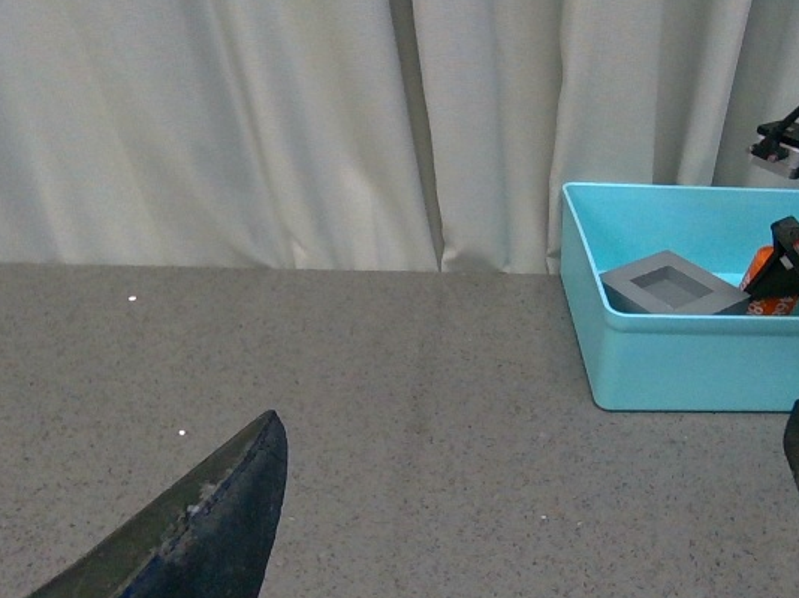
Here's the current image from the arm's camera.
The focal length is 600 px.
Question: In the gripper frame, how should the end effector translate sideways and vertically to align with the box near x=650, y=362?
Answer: right by 0.123 meters, down by 0.186 meters

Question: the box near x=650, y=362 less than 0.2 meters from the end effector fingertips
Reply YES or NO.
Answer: NO

